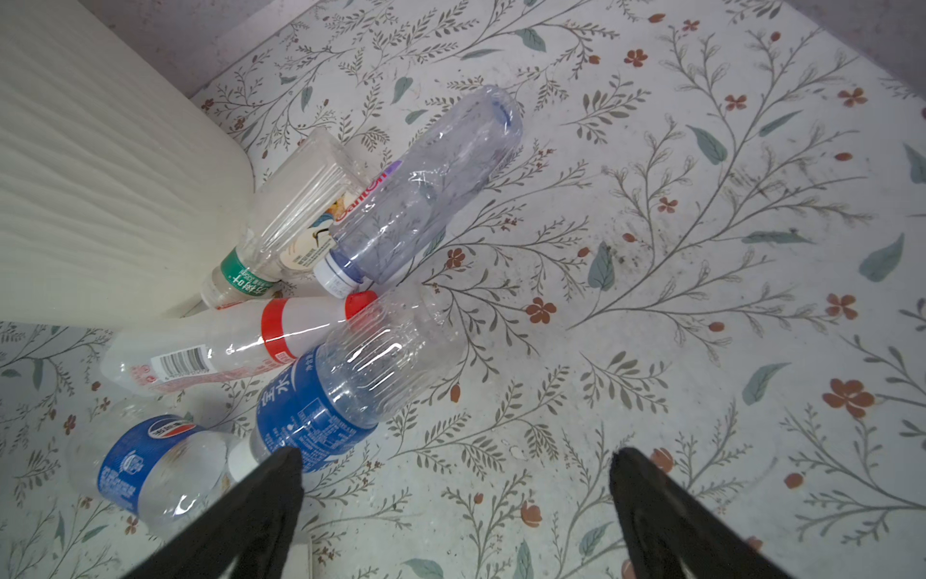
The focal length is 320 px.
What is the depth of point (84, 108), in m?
0.206
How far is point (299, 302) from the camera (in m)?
0.239
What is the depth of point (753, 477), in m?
0.171
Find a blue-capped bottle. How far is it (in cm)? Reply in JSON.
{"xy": [410, 203], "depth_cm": 22.2}
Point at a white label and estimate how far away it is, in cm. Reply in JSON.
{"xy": [184, 363], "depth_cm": 23.0}
